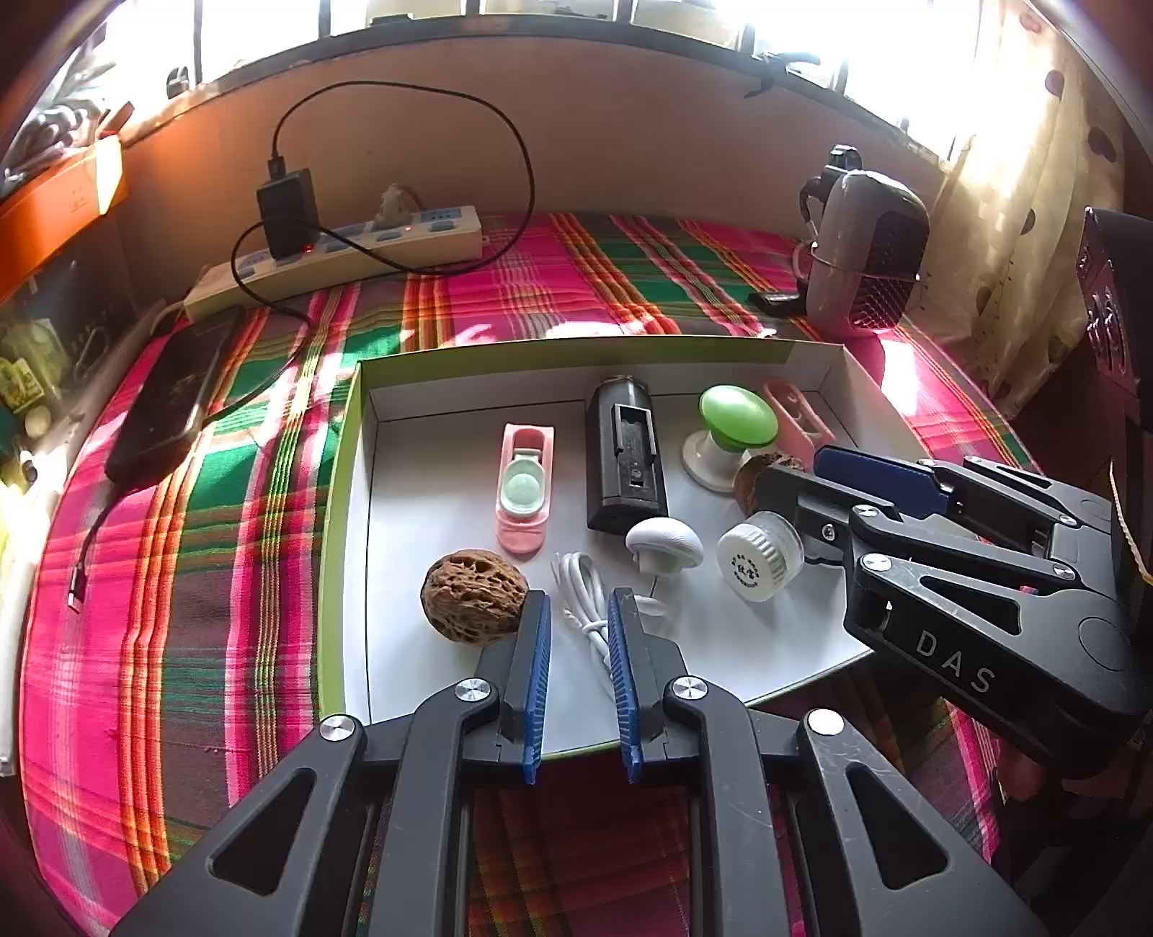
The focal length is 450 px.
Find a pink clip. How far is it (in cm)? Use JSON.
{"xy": [526, 453], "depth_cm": 15.7}
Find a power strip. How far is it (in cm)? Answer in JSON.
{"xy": [442, 236], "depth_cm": 27.5}
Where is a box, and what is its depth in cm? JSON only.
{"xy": [418, 450], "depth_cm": 17.5}
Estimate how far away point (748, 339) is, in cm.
19.0
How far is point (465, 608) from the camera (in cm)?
11.4
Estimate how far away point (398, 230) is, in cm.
28.2
